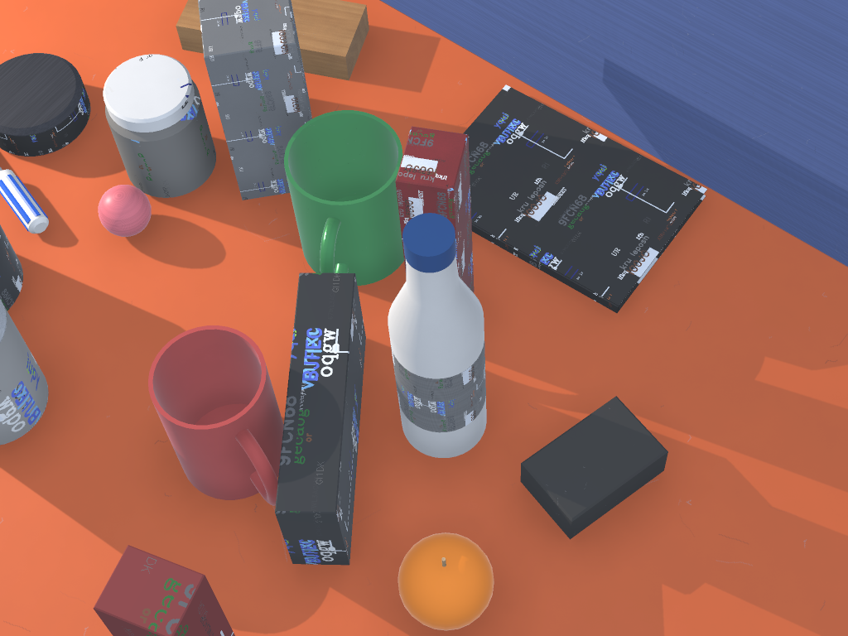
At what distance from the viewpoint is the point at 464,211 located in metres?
0.94

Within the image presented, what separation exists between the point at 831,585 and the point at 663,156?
2.471ft

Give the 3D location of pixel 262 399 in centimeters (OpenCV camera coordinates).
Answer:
(-10.3, 5.2, 91.0)

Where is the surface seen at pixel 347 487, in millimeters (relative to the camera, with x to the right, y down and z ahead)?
(-50, 111, 940)

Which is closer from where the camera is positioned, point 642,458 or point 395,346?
point 395,346

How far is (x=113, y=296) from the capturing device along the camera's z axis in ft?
3.54

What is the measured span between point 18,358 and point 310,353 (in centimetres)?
20.1

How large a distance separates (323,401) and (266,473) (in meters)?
0.06

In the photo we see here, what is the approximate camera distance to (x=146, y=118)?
1.04 m

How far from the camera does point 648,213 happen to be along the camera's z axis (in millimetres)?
1081

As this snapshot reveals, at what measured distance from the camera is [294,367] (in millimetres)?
937

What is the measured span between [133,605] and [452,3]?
1.05 meters

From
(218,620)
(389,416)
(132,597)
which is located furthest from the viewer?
(389,416)

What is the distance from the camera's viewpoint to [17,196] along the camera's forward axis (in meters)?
1.11

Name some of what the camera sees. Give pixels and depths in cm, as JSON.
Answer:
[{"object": "bottle", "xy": [437, 344], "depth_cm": 86.9}, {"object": "mug", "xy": [214, 393], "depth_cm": 100.3}]

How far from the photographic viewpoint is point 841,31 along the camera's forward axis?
1.28m

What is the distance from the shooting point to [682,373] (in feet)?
3.35

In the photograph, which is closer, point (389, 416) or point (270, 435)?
point (270, 435)
